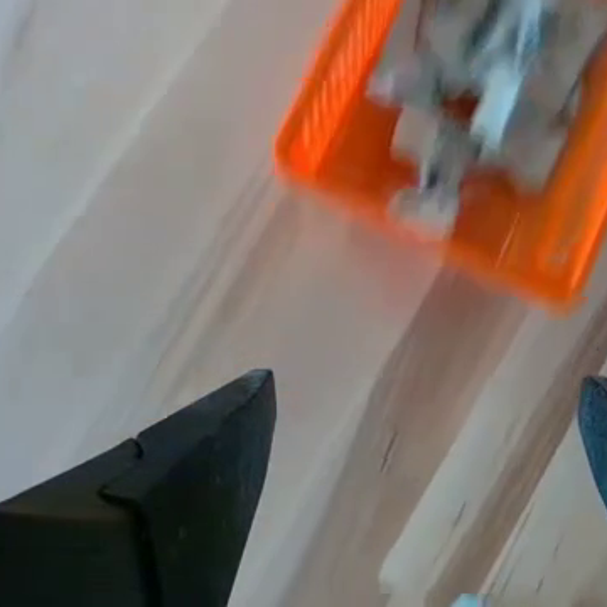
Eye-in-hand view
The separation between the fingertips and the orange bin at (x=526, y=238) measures 14.2 centimetres.
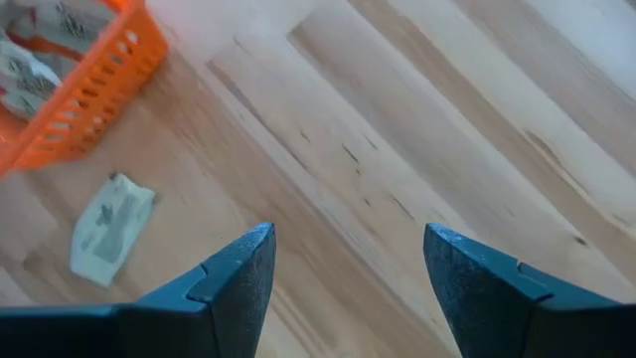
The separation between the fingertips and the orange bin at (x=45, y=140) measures 15.1 centimetres.
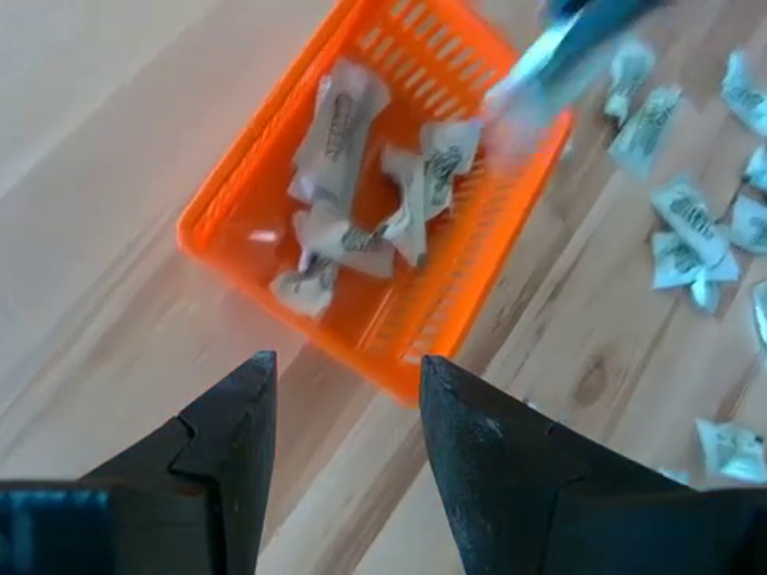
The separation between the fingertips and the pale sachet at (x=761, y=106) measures 43.1 centimetres.
